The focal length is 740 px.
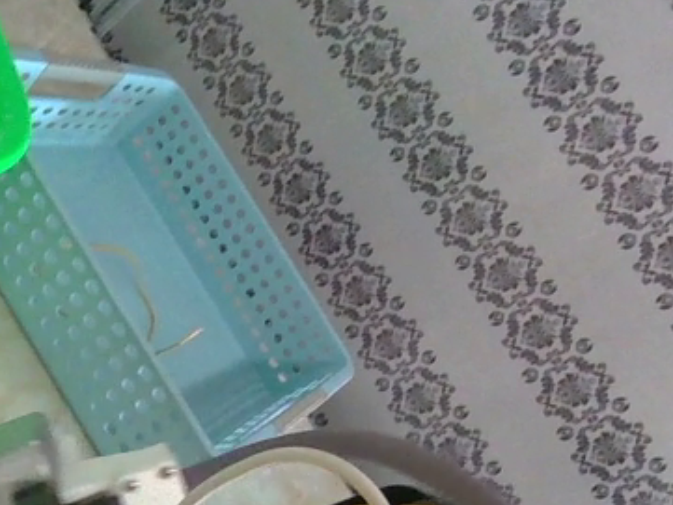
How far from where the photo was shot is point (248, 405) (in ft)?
1.93

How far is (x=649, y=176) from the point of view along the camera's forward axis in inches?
23.48

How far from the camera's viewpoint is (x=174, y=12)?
0.79 meters

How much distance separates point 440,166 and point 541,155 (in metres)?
0.09

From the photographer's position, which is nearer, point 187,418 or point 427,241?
point 187,418

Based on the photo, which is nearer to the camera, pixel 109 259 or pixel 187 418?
pixel 187 418

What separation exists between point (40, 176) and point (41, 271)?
5.7 cm

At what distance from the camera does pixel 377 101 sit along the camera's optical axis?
2.293 ft

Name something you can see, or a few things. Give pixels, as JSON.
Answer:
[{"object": "cream-white strand", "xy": [289, 455]}, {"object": "thin pale strand", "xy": [151, 315]}]

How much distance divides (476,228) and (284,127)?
0.22 meters

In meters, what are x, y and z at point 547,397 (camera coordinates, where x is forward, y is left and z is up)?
(0.644, -0.190, -0.131)

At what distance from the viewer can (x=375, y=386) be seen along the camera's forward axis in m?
0.72

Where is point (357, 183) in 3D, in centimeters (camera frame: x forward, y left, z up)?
(71.3, -2.1, 6.6)

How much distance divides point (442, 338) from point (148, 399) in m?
0.33

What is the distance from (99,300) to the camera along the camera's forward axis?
1.419 feet

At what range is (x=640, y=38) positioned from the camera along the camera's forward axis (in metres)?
0.59

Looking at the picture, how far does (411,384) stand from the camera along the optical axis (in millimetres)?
700

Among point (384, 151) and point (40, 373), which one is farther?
point (384, 151)
